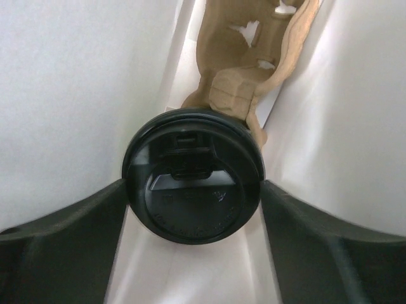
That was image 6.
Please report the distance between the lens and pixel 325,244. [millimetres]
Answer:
Close to 70 mm.
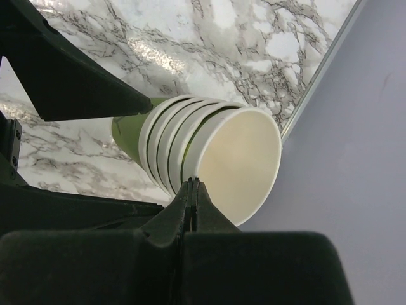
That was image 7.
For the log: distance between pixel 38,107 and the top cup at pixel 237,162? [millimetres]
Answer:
It comes to 150 mm.
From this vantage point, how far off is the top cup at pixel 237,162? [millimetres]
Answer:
Approximately 208 mm.
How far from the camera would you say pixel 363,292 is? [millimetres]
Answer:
Looks like 279 mm.
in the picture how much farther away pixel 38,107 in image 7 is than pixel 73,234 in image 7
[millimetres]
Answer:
129 mm, approximately.
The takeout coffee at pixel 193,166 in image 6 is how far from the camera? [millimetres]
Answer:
I'd estimate 137 mm.
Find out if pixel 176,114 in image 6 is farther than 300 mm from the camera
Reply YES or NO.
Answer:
NO
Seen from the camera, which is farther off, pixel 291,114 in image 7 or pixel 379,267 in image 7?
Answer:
Pixel 291,114 in image 7 lies farther out.
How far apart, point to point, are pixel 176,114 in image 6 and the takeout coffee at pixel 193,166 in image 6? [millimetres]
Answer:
Approximately 30 mm.
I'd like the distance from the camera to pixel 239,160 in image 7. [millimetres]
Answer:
Close to 208 mm.
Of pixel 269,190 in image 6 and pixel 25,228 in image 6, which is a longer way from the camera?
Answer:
It would be pixel 269,190 in image 6.
